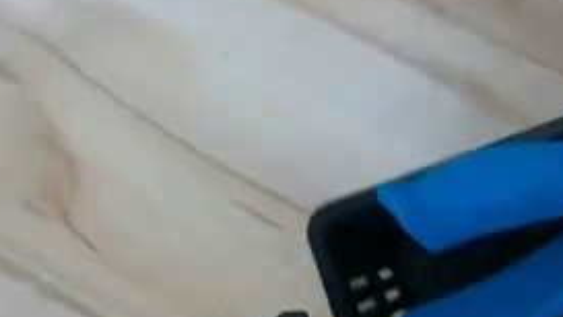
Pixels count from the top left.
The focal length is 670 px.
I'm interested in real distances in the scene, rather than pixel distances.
Going straight from the spot at pixel [415, 217] to the spot at pixel [155, 1] covers 14.9 centimetres.
Going straight from the spot at pixel [557, 23] to the spot at pixel [64, 182] covers 18.3 centimetres.
Going straight from the spot at pixel [211, 54] to the spot at pixel [64, 56] covers 5.6 centimetres.
The distance between the lens and the spot at pixel [415, 217] is 15.0 centimetres.
